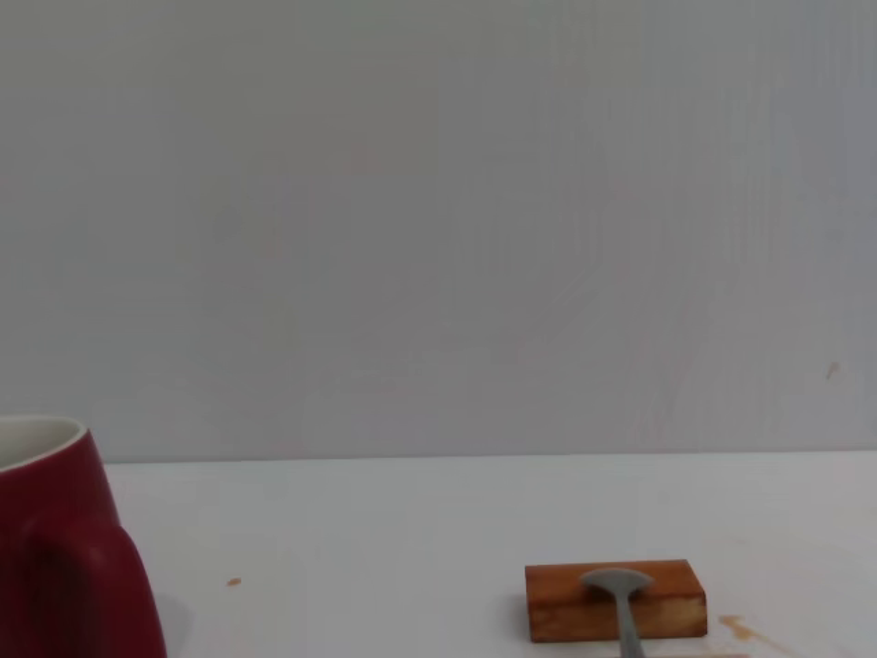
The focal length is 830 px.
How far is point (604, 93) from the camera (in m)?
0.43
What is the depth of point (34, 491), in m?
0.25
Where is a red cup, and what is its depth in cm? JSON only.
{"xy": [74, 586], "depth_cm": 23.0}
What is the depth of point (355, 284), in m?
0.48
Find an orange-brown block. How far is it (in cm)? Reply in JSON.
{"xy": [567, 610], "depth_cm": 29.3}
